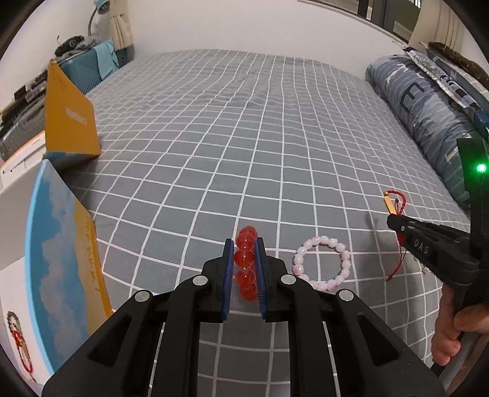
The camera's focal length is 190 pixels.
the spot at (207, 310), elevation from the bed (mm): 114
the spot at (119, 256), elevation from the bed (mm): 0
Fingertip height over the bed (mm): 65
